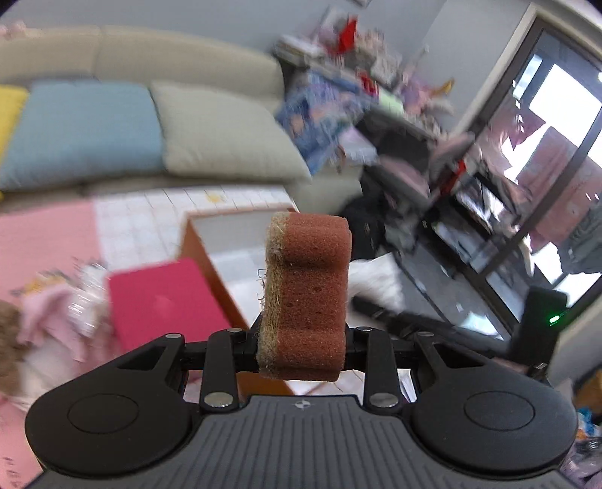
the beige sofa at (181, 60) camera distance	93.2 cm
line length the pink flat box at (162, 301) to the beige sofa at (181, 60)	116.8 cm
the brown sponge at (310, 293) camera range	8.5 cm
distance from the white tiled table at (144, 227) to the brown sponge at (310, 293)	49.5 cm
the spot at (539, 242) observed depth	185.8 cm
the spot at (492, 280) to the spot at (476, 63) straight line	174.9 cm
